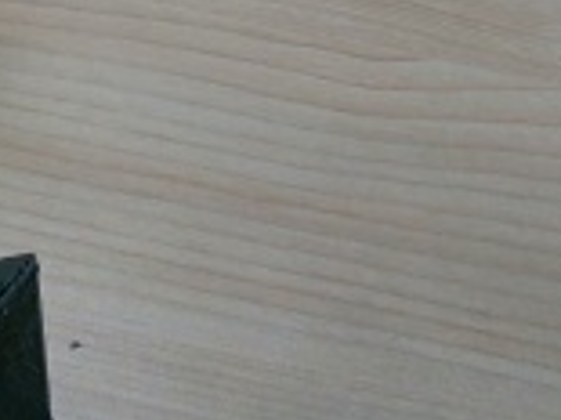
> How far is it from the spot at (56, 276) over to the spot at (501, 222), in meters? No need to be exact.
0.09 m
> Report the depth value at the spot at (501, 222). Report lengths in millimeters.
162 mm
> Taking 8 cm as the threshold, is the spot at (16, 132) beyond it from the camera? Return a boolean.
True
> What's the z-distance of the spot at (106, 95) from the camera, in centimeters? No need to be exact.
18 cm
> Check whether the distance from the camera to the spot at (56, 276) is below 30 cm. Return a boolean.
True
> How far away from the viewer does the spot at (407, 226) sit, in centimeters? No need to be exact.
16 cm
